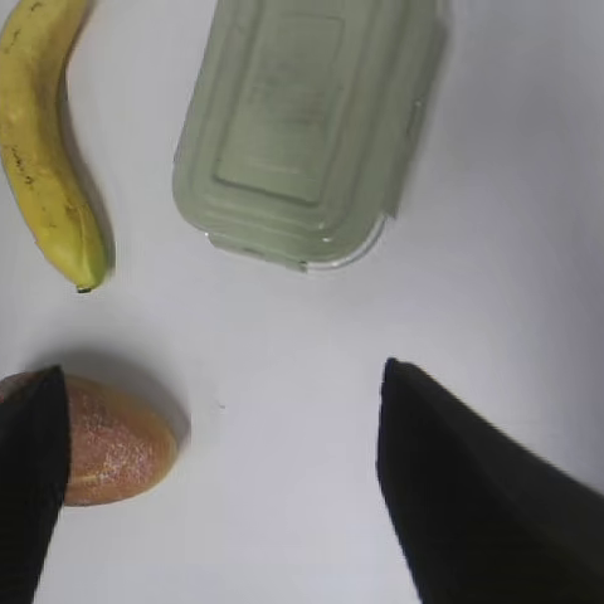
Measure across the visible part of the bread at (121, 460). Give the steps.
True size: about 5.3 cm
Edges: (121, 500), (122, 393)
Size in the image = sqrt((122 - 121)^2 + (500 - 393)^2) = 107 px
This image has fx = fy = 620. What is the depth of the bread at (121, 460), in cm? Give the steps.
Distance from the camera = focal length * true size / size in the image = 620 * 5.3 / 107 = 30.7 cm
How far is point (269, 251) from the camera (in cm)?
29.1
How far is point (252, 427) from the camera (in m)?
0.338
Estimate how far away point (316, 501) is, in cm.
32.2
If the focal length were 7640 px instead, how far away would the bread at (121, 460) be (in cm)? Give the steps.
Distance from the camera = focal length * true size / size in the image = 7640 * 5.3 / 107 = 378.4 cm
